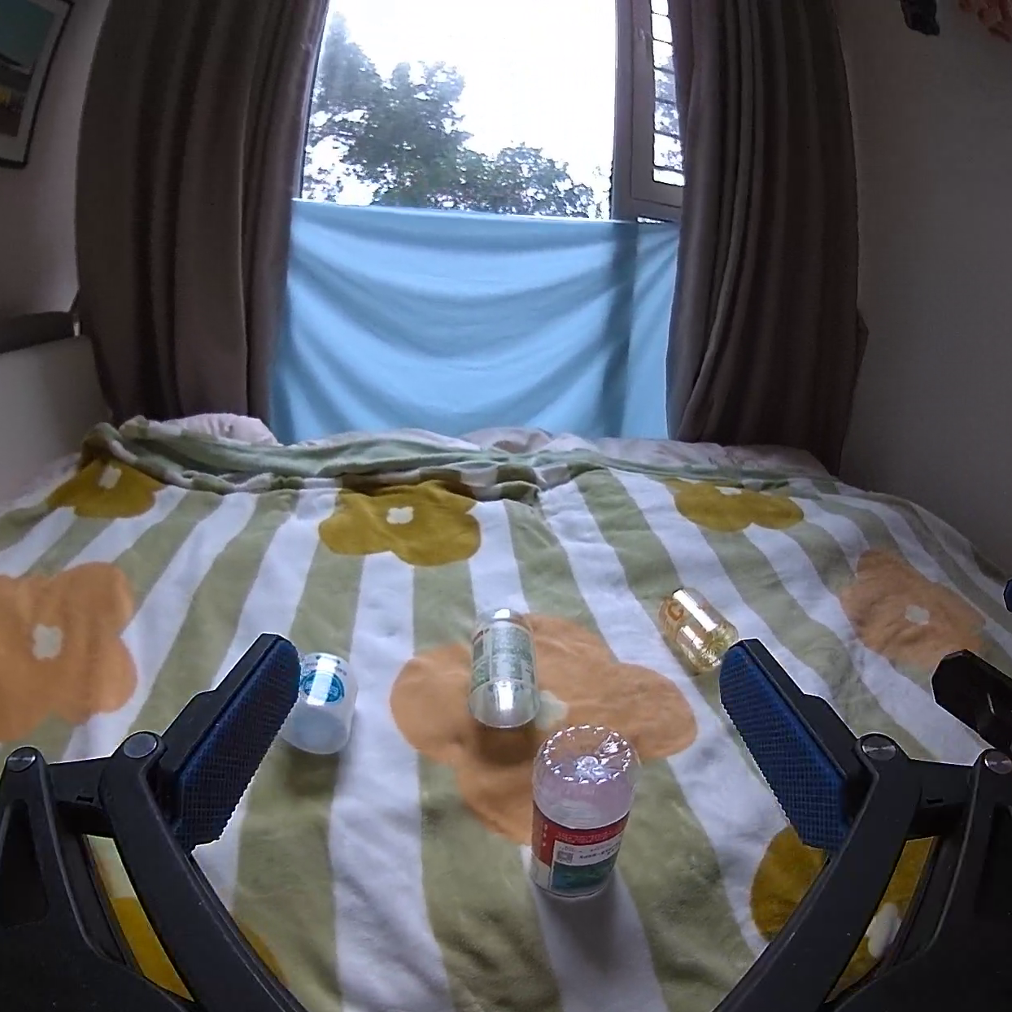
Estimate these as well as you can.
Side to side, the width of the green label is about 5.5 centimeters.
